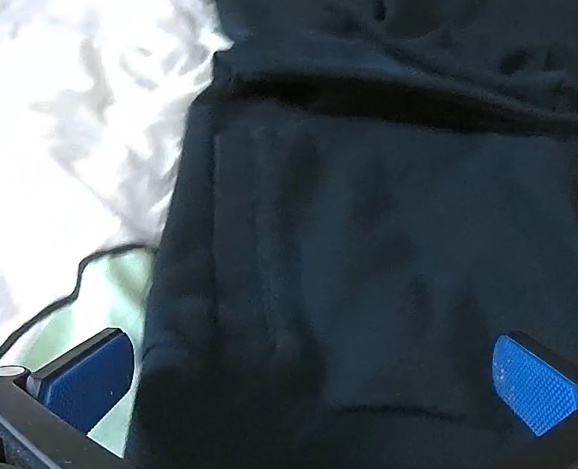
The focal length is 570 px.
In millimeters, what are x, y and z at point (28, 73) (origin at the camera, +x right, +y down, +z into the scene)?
(-156, -93, 303)

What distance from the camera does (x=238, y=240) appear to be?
213 millimetres

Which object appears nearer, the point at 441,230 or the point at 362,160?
the point at 441,230

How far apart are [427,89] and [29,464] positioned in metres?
0.276

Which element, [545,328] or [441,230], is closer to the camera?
[545,328]

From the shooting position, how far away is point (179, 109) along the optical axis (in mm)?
289

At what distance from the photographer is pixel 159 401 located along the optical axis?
0.150 metres

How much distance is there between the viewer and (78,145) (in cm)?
25.3

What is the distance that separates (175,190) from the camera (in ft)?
0.749

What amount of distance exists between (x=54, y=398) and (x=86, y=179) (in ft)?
0.496

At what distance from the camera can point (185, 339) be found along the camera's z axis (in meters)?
0.165

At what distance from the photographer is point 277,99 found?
0.300m

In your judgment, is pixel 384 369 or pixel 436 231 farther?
pixel 436 231

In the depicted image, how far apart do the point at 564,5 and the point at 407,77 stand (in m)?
0.223

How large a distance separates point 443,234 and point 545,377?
0.440 feet

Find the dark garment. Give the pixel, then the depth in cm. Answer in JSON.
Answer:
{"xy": [397, 246], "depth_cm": 22.5}

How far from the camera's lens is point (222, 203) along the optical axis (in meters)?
0.226

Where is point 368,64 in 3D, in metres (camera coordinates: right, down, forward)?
(0.043, -0.093, 0.300)
